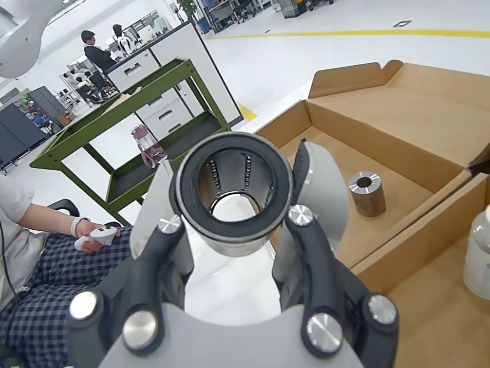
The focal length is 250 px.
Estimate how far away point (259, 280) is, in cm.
34.0
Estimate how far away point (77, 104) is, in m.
5.609
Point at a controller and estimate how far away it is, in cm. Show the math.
Position in the image: (103, 234)
Endpoints: (75, 241), (116, 234)
Span in pixels = √((116 - 75)² + (241 - 234)²) = 42 px
True span ≈ 11.9 cm
Distance = focal length · true span / span in pixels = 250 · 11.9 / 42 = 70.8 cm
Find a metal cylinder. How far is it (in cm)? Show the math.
Position in the image: (365, 185)
Endpoints: (361, 171), (375, 216)
Span in pixels = √((375 - 361)² + (216 - 171)²) = 47 px
True span ≈ 6.3 cm
Distance = focal length · true span / span in pixels = 250 · 6.3 / 47 = 33.5 cm
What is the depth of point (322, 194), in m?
0.098
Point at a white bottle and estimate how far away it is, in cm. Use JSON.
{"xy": [484, 262], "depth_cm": 16.9}
